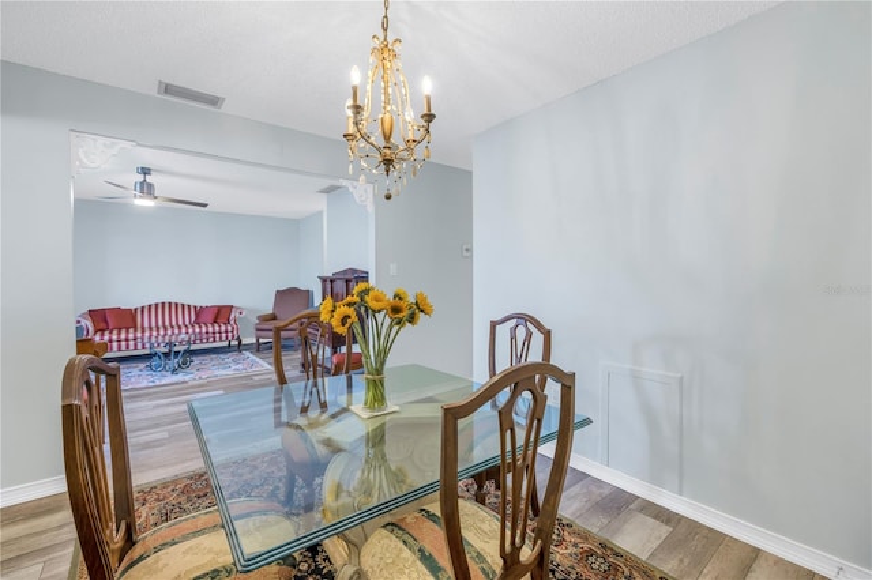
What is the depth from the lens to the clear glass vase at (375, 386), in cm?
155.0
